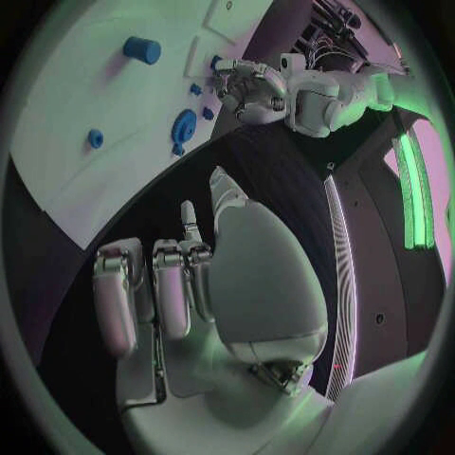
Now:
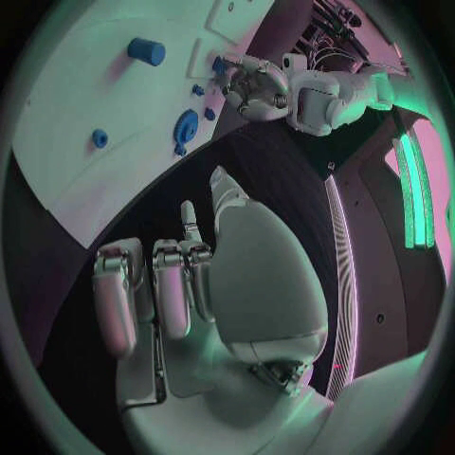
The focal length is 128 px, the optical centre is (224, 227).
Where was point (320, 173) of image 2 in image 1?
[320, 174]
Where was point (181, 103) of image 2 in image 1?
[179, 103]
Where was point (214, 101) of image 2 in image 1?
[212, 101]
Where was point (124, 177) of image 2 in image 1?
[122, 177]
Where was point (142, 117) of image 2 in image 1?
[140, 116]
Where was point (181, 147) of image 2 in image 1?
[179, 147]
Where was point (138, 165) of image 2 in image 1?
[136, 164]
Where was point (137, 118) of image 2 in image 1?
[135, 117]
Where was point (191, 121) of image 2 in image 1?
[188, 121]
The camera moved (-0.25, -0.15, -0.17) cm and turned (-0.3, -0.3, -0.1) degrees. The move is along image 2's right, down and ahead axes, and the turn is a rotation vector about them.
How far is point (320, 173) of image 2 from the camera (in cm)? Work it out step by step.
Match in image 1: (320, 174)
Lens distortion: too large to triangulate
Estimated depth ≈ 206.8 cm
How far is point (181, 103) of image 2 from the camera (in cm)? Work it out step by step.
Match in image 1: (179, 103)
Lens distortion: too large to triangulate
Estimated depth ≈ 16.6 cm
